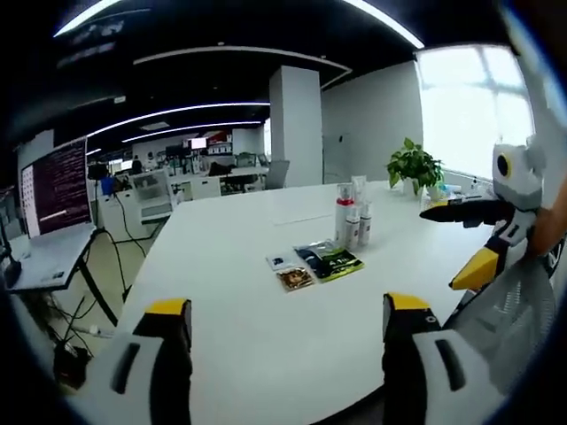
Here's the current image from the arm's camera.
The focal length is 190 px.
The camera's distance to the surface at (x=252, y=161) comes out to 406 centimeters.
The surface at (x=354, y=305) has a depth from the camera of 28 centimeters.
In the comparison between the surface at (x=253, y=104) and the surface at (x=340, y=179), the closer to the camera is the surface at (x=340, y=179).
